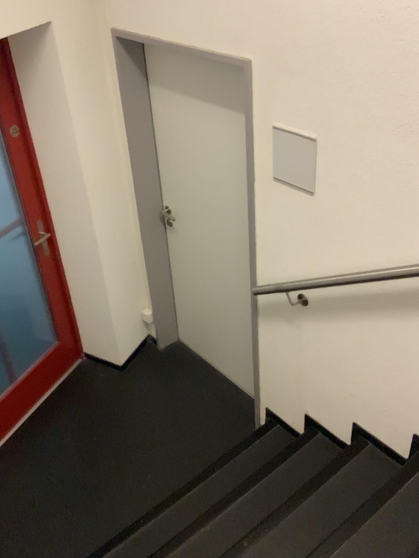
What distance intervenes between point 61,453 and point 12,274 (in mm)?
1081

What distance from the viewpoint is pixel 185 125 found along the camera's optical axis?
2909 mm

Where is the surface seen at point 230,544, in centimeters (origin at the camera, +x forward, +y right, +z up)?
(229, 8, -100)

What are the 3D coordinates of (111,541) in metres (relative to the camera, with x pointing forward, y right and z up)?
(2.71, -0.44, -1.18)

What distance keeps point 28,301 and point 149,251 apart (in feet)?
2.59

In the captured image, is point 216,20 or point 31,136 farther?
point 31,136

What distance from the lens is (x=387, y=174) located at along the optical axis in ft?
6.26

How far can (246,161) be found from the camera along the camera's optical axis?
8.46 ft

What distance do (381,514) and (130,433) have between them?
1.60m

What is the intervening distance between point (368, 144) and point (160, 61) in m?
1.34

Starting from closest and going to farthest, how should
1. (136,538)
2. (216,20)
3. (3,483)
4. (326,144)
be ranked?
(326,144) → (216,20) → (136,538) → (3,483)

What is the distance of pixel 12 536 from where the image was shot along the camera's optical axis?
2883 mm

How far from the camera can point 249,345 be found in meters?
3.28

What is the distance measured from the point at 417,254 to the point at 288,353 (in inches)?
38.9

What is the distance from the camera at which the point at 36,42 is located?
2.67 metres

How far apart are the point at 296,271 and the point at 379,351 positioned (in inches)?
18.1

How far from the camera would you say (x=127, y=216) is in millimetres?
3439

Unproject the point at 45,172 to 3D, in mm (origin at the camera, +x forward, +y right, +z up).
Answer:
(3099, -875, 570)

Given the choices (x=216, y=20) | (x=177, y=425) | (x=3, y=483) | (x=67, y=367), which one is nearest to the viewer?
(x=216, y=20)

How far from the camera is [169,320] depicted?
12.7ft

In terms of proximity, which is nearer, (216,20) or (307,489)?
(216,20)

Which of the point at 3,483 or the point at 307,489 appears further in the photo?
the point at 3,483

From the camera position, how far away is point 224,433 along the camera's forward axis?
3.30 meters
